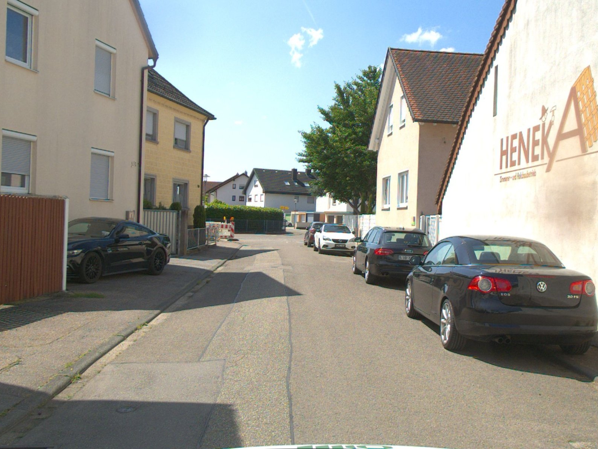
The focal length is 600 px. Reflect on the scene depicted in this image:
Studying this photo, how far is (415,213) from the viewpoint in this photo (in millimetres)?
22143

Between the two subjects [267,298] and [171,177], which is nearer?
[267,298]

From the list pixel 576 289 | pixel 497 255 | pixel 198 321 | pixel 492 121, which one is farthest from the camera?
pixel 492 121

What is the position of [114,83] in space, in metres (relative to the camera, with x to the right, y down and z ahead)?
(-5.48, -4.00, 18.09)

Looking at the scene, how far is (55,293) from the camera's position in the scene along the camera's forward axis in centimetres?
1125

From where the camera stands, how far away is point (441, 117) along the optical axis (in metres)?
21.2

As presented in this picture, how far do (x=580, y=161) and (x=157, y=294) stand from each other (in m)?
8.13

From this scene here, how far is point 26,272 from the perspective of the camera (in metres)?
10.1

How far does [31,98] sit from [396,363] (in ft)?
38.6

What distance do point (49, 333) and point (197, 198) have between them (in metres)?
24.8

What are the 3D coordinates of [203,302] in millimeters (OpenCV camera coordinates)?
(-1831, 1432, 11643)

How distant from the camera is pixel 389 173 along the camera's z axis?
88.1 feet

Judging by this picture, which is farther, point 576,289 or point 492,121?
point 492,121

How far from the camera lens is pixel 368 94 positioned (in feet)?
130

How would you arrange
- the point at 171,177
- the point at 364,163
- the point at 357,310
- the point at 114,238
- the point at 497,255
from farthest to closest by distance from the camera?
the point at 364,163 → the point at 171,177 → the point at 114,238 → the point at 357,310 → the point at 497,255

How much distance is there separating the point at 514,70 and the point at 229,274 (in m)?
9.67

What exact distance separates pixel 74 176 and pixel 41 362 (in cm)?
1081

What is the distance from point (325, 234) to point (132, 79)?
13165 millimetres

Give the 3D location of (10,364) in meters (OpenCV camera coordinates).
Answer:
(-2.99, 1.38, 6.35)

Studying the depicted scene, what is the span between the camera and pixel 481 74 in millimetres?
13244

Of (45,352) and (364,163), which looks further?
(364,163)

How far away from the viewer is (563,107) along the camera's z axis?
9325 millimetres

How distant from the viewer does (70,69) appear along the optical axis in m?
16.0
